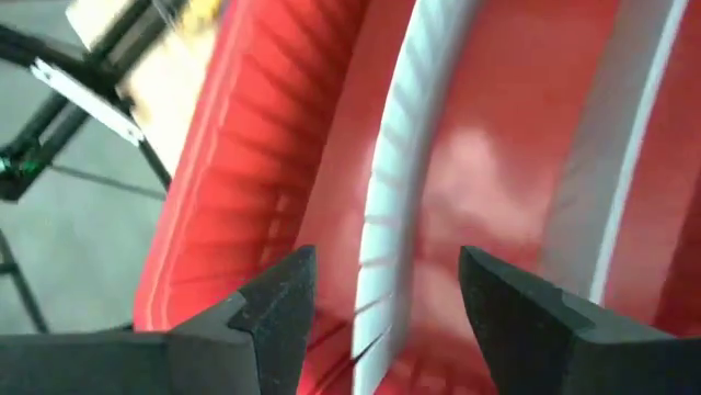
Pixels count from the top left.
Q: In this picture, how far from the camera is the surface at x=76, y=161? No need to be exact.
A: Close to 158 cm.
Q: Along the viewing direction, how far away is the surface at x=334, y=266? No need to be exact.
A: 45 cm from the camera.
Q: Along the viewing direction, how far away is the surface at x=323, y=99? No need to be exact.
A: 42 cm from the camera.
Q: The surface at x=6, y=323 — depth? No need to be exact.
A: I'd say 162 cm.
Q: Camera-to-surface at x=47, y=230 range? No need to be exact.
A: Maybe 159 cm.
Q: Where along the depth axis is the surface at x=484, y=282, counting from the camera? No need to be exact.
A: Approximately 9 cm.
